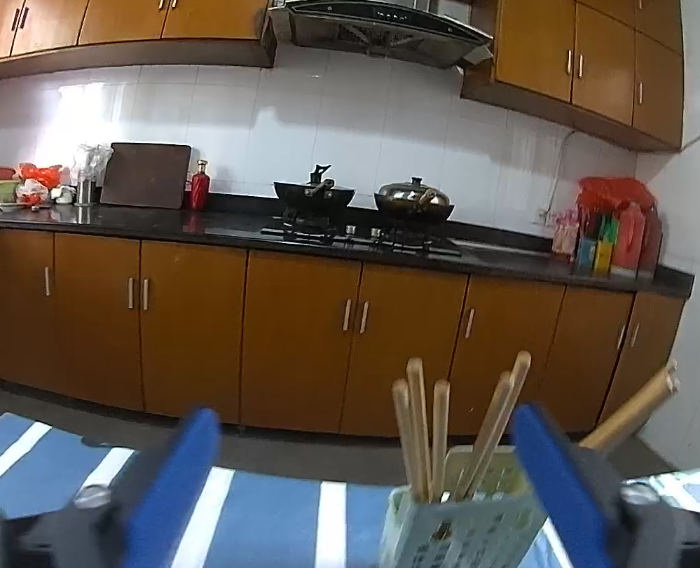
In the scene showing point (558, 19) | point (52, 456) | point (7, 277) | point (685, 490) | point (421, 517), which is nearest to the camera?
point (421, 517)

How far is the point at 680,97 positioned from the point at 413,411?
92.22 inches

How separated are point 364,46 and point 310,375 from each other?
53.56 inches

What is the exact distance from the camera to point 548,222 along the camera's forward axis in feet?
6.564

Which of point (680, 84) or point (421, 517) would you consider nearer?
point (421, 517)

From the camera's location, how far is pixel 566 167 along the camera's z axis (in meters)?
1.950

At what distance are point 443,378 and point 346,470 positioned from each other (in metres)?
0.485

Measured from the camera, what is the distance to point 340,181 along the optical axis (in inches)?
74.20

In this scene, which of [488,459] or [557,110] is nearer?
[488,459]

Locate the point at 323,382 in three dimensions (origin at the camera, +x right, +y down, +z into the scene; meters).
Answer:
(-0.095, 0.344, 1.488)

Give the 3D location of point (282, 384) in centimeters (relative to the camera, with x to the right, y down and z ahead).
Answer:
(-24.1, 35.1, 147.8)

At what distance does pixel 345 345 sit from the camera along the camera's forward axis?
146.4cm

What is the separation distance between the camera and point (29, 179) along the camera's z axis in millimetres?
1578

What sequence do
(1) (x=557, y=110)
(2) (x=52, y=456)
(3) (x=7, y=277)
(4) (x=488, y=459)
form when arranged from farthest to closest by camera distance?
(1) (x=557, y=110)
(3) (x=7, y=277)
(2) (x=52, y=456)
(4) (x=488, y=459)

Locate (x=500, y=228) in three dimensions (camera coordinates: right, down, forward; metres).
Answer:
(0.727, -0.272, 1.988)

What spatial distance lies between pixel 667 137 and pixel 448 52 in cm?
115.6

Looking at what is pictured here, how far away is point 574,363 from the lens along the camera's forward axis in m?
1.564

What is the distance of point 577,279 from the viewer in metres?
1.488

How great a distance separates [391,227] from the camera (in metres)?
1.687

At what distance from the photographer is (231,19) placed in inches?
53.18

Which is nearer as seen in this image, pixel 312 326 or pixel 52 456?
pixel 52 456

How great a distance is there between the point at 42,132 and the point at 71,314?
3.616 feet

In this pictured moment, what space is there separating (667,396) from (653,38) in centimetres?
220.7
